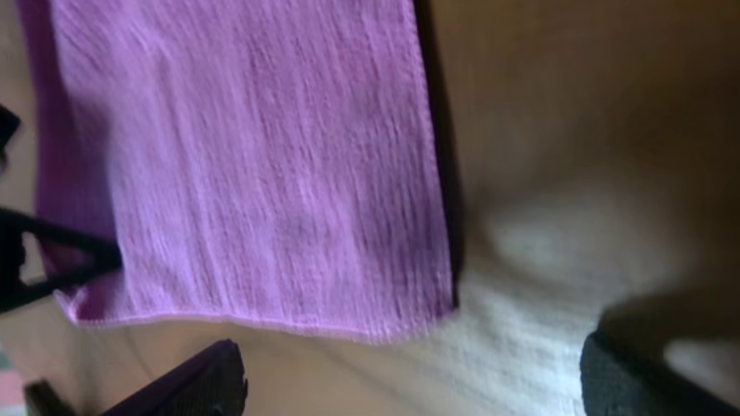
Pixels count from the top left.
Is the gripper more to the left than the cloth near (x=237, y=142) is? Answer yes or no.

No.

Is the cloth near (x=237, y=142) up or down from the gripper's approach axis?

up

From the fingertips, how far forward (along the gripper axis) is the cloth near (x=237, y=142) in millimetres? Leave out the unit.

91

